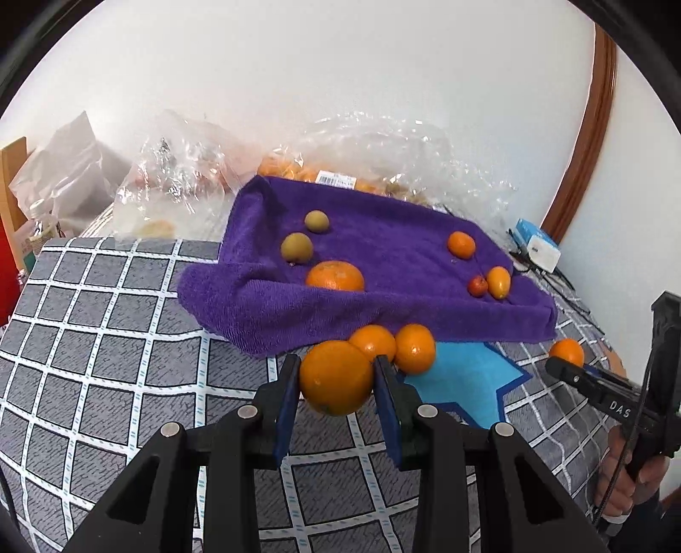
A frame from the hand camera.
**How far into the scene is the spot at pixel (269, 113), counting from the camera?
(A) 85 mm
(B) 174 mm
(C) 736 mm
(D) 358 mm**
D

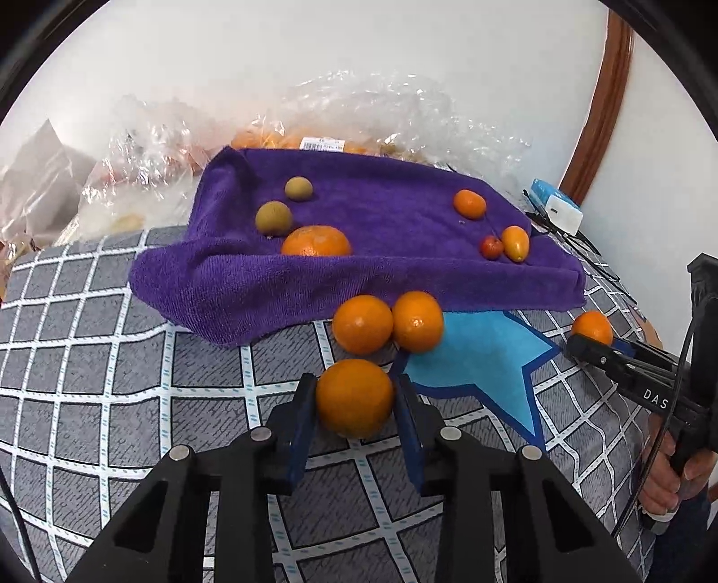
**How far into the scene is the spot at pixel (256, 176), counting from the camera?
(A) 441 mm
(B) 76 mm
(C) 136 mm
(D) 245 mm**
D

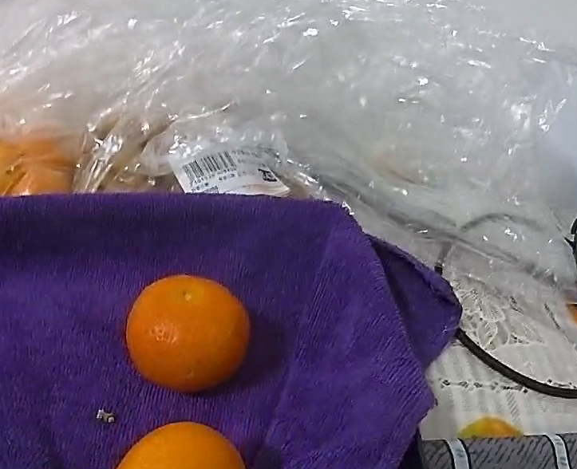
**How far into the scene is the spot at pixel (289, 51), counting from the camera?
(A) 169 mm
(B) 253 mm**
B

